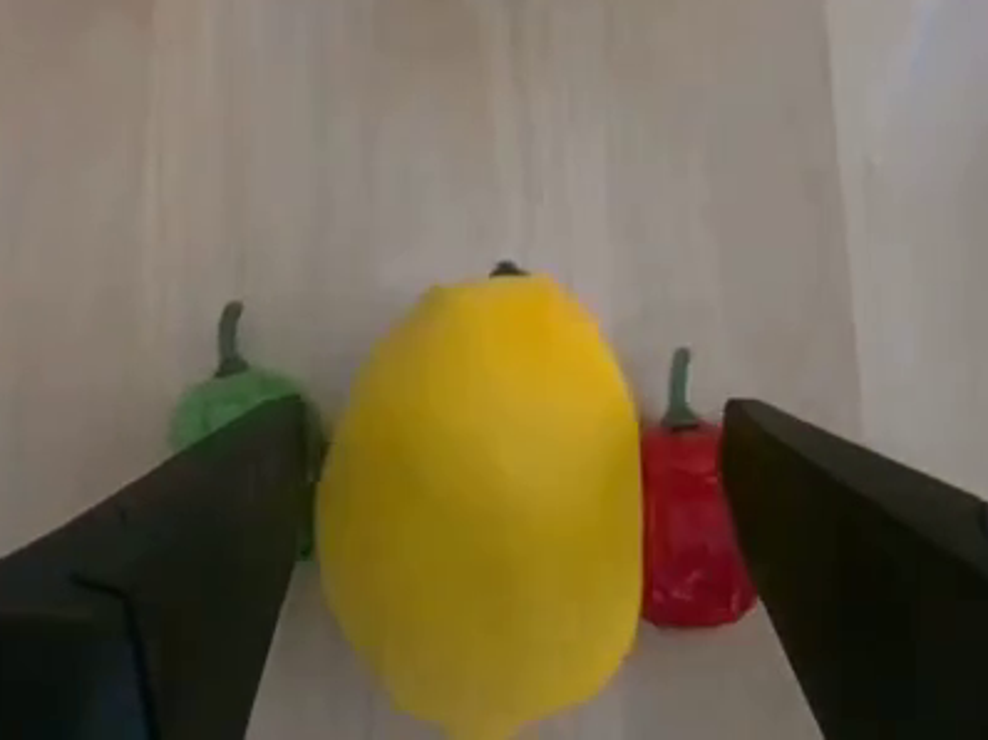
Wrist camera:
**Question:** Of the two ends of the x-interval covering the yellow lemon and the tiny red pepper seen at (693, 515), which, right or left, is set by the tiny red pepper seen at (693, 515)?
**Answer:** right

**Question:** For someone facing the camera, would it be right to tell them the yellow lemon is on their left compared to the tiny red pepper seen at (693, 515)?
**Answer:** no

